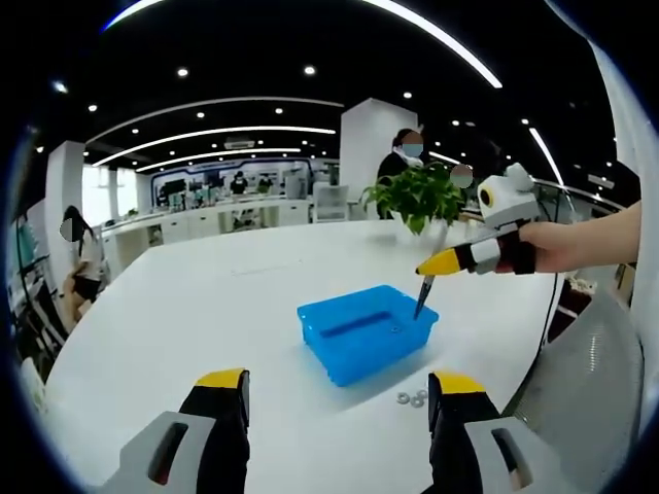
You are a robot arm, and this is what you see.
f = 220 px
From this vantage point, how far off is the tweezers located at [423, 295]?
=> Approximately 25 cm.
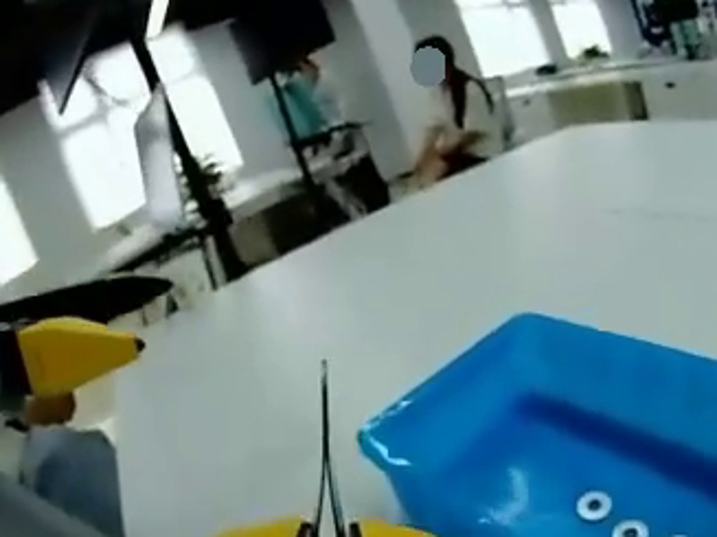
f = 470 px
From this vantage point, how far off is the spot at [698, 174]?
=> Approximately 50 cm.
